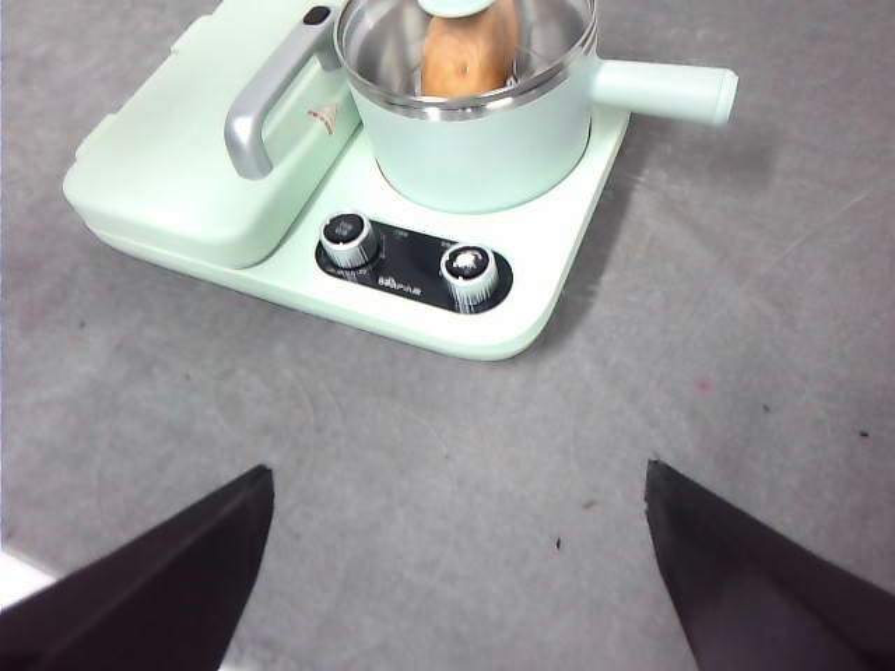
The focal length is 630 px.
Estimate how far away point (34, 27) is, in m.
0.73
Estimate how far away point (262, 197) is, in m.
0.41
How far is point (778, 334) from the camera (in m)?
0.40
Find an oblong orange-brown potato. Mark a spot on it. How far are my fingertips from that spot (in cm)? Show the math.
Where the fingertips would meet: pixel (463, 484), depth ≈ 12.3 cm
Oblong orange-brown potato: pixel (464, 56), depth ≈ 38.0 cm
Ahead = object depth − fingertip depth = 38.0 − 12.3 = 25.7 cm
Right of the fingertips ≈ 0.3 cm
Down from the fingertips ≈ -19.6 cm
Distance = √(ahead² + right² + down²) = √(25.7² + 0.3² + (-19.6)²) = 32.3 cm
